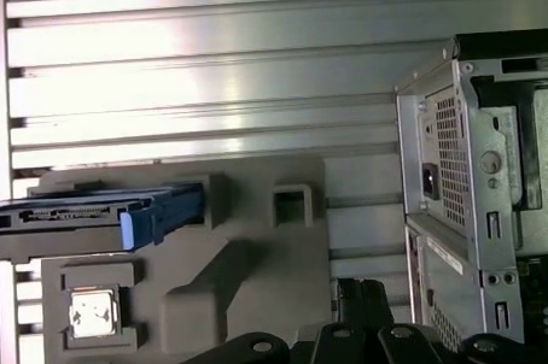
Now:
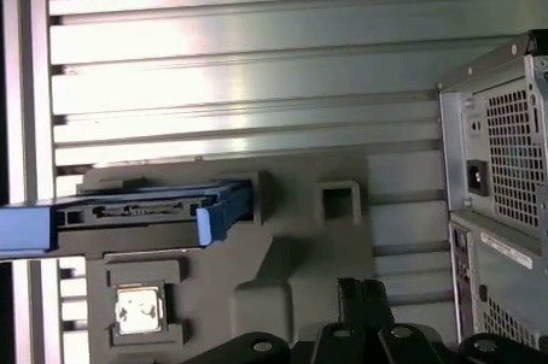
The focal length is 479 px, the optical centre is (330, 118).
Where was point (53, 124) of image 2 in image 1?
[10, 127]
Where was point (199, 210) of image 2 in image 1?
[123, 214]
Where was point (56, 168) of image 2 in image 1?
[13, 170]
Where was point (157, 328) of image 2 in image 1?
[111, 331]
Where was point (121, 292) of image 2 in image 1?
[75, 295]
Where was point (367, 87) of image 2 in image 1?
[325, 90]
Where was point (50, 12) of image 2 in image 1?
[7, 15]
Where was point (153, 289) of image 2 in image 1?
[108, 292]
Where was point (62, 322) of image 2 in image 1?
[18, 325]
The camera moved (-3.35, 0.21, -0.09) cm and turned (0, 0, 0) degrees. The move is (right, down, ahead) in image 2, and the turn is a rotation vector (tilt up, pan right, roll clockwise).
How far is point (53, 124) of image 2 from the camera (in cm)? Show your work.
Match in image 1: (10, 127)
Lens distortion: small
With the camera's turn undone = (10, 127) rotated by (0, 0, 0) degrees = (10, 127)
Disparity in x = 10 - 53 = -43 px
Pixels from centre = 10 - 330 = -320 px
Depth = (focal length × move right - pixels from centre × move ahead) / disparity = (479 × (-3.35) - (-320) × (-0.09)) / (-43) = (-1604.65 - 28.8) / (-43) = -1633.45 / (-43) = 38.0 cm
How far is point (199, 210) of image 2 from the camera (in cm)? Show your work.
Match in image 1: (123, 214)
Lens distortion: small
With the camera's turn undone = (123, 214) rotated by (0, 0, 0) degrees = (123, 214)
Disparity in x = 123 - 199 = -76 px
Pixels from centre = 123 - 330 = -207 px
Depth = (focal length × move right - pixels from centre × move ahead) / disparity = (479 × (-3.35) - (-207) × (-0.09)) / (-76) = (-1604.65 - 18.63) / (-76) = -1623.28 / (-76) = 21.4 cm
